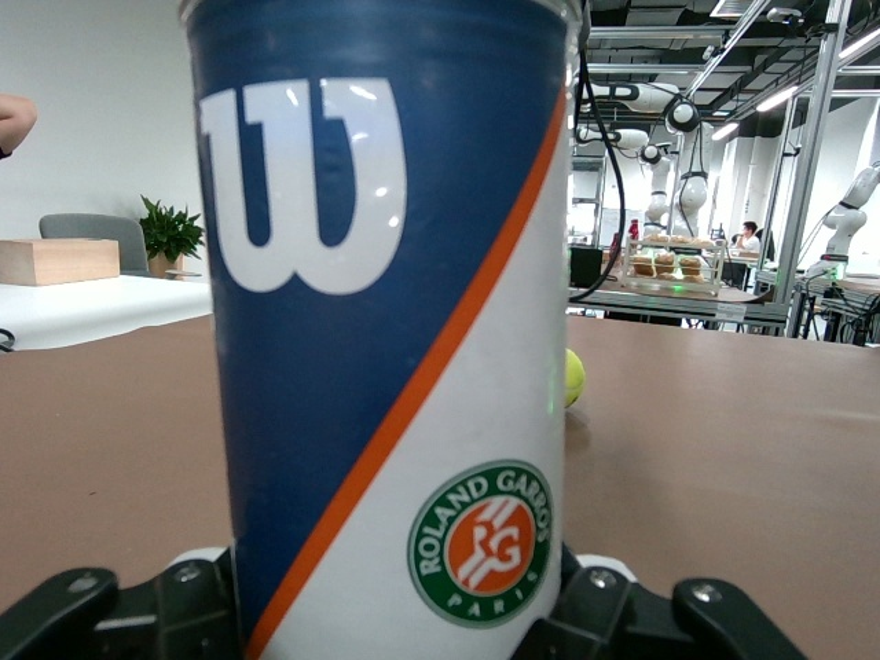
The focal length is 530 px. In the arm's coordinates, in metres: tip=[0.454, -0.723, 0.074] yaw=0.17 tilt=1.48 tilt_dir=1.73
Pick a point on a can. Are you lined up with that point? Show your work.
Can: at (385, 315)
Spot straight below the gripper: below the picture
Offset right in the picture ~ -0.003 m
Offset up in the picture ~ -0.077 m, after correcting for the viewing angle (in raw pixels, the point is above the landing spot)
Picture right, in the arm's axes = (cos(yaw), sin(yaw)) = (cos(0.17), sin(0.17)) = (0.986, 0.169)
Picture up, in the arm's axes = (-sin(yaw), cos(yaw)) = (-0.169, 0.986)
Move = offset right * picture right + offset up * picture up = -0.003 * (0.986, 0.169) + (-0.077) * (-0.169, 0.986) = (0.010, -0.076) m
New position = tip + move = (0.454, -0.723) + (0.010, -0.076) = (0.464, -0.799) m
Length of the move = sqrt(0.010**2 + (-0.076)**2) = 0.077 m
Lined up (within 0.02 m)? 0.077 >= 0.02, so no
